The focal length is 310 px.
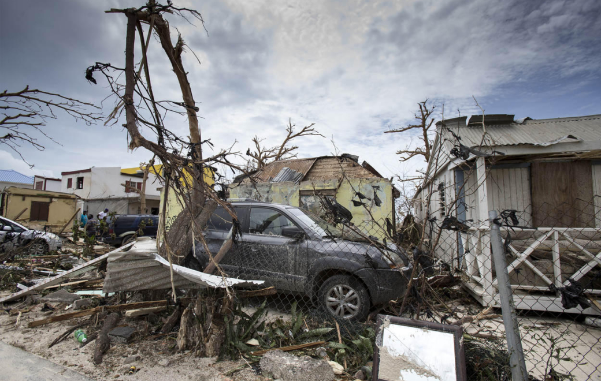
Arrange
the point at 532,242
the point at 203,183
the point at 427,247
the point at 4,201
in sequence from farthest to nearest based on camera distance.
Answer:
the point at 4,201, the point at 532,242, the point at 203,183, the point at 427,247

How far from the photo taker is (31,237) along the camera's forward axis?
9.18 m

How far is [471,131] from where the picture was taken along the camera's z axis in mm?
7348

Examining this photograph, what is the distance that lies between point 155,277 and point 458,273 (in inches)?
209

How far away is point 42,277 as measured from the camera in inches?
240

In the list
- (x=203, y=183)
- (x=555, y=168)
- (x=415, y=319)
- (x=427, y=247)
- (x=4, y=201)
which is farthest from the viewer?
(x=4, y=201)

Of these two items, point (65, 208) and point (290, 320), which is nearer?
point (290, 320)

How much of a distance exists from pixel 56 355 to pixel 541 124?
9877mm

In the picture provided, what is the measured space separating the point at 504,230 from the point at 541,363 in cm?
245

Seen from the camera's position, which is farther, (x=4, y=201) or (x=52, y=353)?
(x=4, y=201)

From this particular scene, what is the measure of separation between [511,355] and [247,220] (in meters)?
3.76

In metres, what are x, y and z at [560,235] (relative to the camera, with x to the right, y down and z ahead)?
(4.15, 0.71, 4.92)

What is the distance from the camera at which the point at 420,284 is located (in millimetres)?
2703

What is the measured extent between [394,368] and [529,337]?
116 inches

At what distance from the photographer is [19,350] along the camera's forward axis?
3178 millimetres

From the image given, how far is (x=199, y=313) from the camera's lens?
315 cm

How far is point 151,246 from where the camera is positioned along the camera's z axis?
4.37 meters

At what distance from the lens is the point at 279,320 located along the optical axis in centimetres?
349

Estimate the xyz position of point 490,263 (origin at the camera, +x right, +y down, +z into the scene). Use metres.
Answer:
(2.85, 1.09, 4.62)

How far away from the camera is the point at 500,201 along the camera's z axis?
6738 mm

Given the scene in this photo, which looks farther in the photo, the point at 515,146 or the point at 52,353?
the point at 515,146

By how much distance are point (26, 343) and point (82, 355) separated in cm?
85

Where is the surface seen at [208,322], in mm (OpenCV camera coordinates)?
(-930, 1332, 3113)
